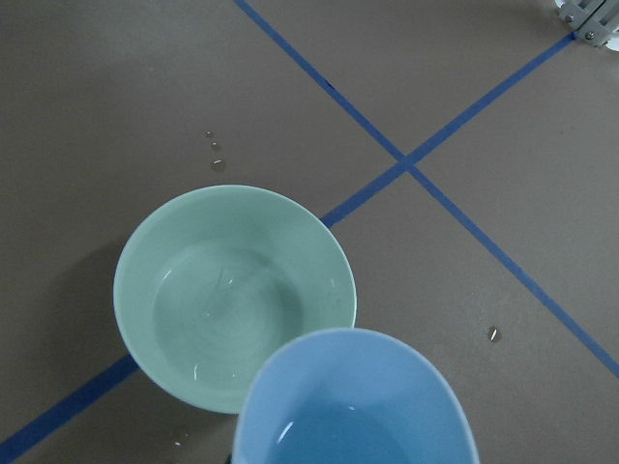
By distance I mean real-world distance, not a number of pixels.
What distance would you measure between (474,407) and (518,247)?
0.137 metres

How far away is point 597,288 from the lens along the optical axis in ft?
1.164

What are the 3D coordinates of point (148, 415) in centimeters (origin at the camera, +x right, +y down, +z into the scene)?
(-8.1, 9.3, 22.3)

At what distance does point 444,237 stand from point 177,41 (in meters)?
0.258

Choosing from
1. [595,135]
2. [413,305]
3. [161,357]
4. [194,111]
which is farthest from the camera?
[595,135]

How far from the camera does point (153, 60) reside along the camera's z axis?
334mm

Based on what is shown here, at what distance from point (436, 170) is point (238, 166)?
0.535ft

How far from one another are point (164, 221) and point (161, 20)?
0.211 metres

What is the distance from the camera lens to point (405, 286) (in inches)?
11.95

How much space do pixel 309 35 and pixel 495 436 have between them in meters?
0.347

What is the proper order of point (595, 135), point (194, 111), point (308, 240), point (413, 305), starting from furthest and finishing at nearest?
point (595, 135)
point (194, 111)
point (413, 305)
point (308, 240)

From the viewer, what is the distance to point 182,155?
0.302 meters

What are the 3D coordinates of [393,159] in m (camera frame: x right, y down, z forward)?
(0.067, -0.057, 0.358)

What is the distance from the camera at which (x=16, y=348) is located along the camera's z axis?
0.220 meters

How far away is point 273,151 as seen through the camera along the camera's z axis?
32.6cm

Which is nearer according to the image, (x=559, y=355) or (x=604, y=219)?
(x=559, y=355)

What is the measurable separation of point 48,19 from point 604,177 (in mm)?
496

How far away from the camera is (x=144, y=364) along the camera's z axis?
0.635 feet

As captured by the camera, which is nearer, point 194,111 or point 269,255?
point 269,255

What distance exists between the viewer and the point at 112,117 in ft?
0.986

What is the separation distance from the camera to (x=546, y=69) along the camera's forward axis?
0.491 meters

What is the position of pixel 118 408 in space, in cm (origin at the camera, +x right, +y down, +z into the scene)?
(-9.5, 8.8, 22.1)
